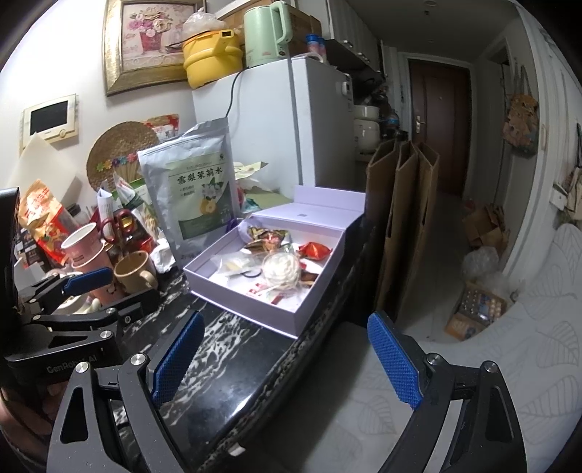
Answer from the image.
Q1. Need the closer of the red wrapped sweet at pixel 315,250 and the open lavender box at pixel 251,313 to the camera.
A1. The open lavender box

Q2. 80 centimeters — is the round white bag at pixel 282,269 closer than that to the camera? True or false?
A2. True

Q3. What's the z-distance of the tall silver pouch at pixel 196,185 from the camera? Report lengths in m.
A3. Roughly 0.403 meters

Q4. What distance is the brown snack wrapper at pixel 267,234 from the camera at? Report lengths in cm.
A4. Roughly 43.8 centimeters

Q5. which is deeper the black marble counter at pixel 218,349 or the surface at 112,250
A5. The surface at 112,250

